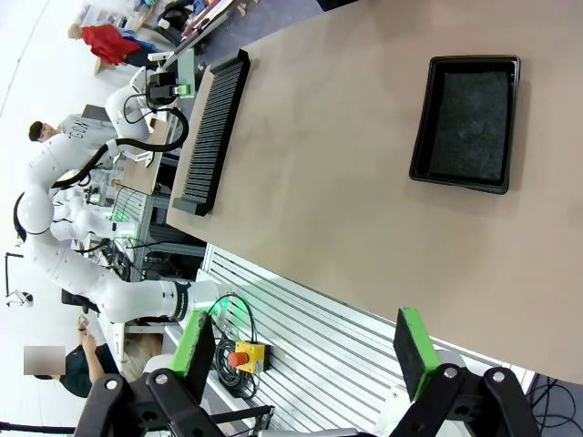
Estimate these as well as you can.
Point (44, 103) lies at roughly 320.8cm from the camera.
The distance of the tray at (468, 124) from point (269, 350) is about 71.7cm.
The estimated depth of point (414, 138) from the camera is 45.2cm.
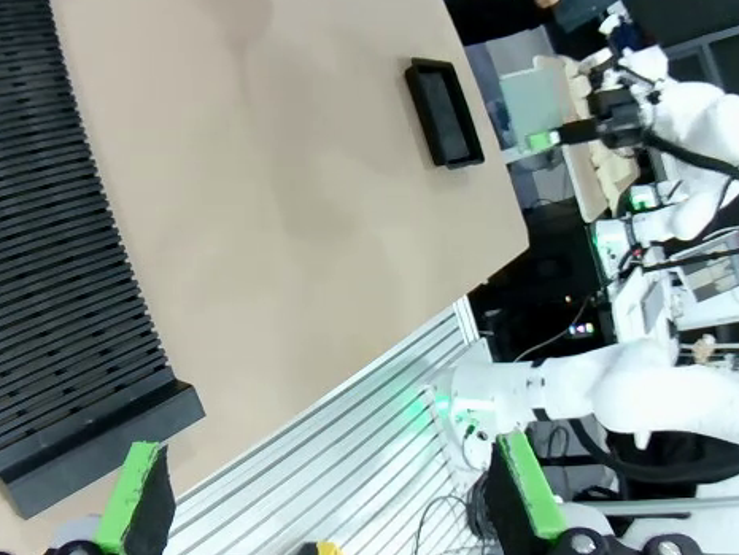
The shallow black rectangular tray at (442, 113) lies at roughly 94.8cm from the camera.
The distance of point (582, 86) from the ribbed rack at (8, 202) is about 229.6cm.
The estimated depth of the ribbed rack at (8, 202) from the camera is 38.4cm.
